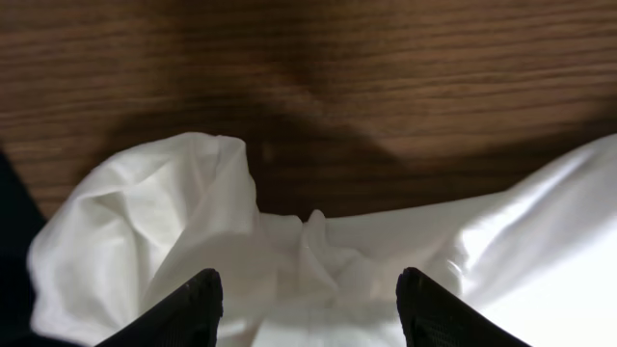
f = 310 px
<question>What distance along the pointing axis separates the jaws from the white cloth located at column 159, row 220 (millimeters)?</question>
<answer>Approx. 50 millimeters</answer>
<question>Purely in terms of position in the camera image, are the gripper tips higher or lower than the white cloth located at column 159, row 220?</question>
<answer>Lower</answer>
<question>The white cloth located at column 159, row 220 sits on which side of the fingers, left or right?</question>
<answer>Left</answer>
